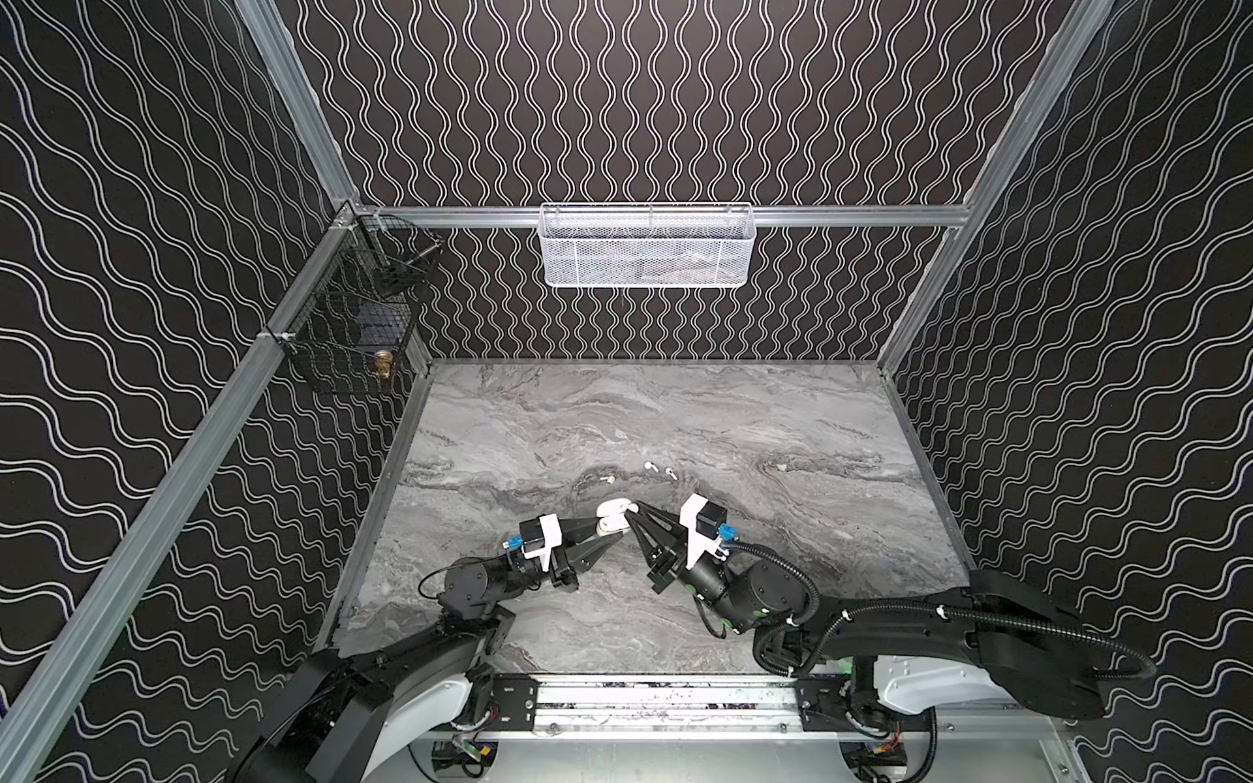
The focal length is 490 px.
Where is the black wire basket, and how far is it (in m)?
(358, 313), 0.927 m
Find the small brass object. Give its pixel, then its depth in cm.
(383, 356), 83.6 cm
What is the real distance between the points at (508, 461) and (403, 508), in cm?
22.4
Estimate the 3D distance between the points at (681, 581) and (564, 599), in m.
0.332
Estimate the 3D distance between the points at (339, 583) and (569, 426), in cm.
54.1
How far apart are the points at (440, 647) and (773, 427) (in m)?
0.811
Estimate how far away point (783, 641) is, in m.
0.561
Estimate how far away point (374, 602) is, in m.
0.859
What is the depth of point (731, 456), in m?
1.057
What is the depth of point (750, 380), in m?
1.198
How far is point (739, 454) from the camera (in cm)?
106.3
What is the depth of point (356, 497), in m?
0.983
